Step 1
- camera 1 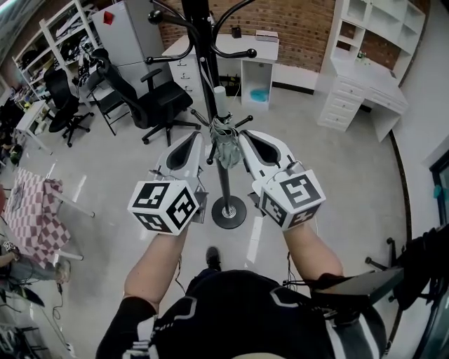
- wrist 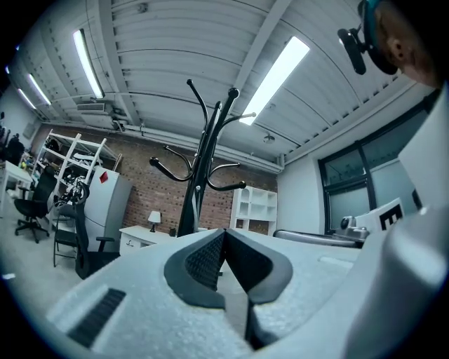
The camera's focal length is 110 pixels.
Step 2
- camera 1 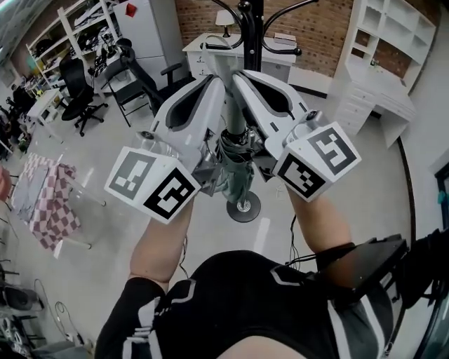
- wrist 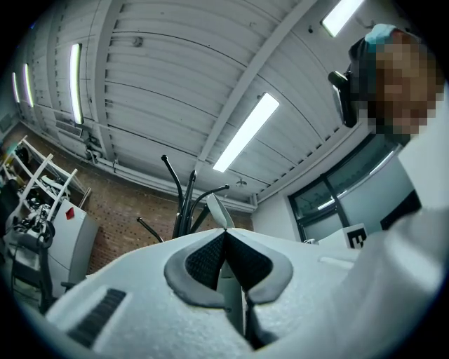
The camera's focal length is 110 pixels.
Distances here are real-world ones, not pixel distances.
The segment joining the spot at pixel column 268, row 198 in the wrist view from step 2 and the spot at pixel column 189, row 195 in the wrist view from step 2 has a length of 259 cm.
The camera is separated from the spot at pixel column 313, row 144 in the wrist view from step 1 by 177 cm.
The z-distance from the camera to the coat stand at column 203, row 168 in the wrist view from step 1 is 29 cm.
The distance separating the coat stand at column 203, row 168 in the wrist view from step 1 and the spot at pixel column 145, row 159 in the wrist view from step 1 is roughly 237 cm.
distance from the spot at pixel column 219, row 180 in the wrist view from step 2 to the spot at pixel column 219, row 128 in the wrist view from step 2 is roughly 130 cm
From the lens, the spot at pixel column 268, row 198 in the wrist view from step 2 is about 260 cm away.
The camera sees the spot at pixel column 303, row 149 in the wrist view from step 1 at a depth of 204 cm.
